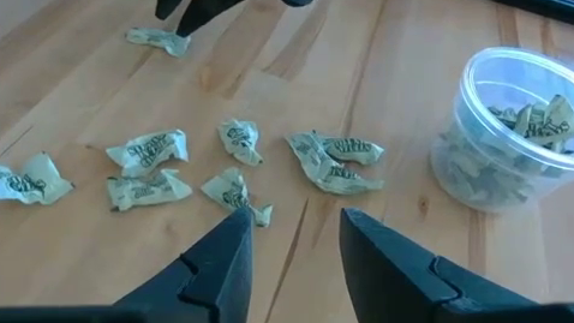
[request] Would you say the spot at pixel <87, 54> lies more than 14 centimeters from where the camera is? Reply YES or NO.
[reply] YES
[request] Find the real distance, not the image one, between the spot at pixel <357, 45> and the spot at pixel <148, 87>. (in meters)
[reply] 0.215 meters
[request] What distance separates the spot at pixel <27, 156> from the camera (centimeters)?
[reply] 26.1 centimeters
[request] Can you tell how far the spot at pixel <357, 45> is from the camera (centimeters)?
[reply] 40.8 centimeters
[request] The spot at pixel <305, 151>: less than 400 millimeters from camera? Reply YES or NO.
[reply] YES
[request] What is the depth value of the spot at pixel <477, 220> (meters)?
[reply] 0.296 meters
